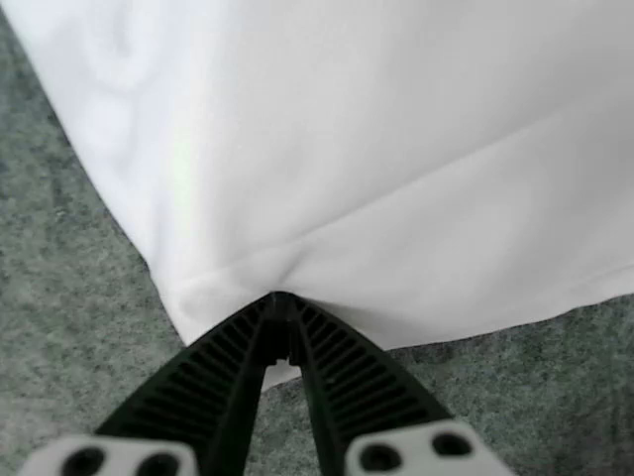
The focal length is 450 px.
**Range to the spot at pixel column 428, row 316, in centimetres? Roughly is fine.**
Depth: 14 cm.

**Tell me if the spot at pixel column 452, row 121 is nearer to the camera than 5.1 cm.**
No.

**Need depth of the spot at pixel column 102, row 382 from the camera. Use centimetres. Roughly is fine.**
That's 15 cm.

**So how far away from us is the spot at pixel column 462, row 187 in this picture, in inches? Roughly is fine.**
Estimated at 5 in.

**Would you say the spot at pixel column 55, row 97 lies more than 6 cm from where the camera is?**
Yes.

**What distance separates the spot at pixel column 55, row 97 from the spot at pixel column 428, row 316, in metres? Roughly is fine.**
Approximately 0.12 m.

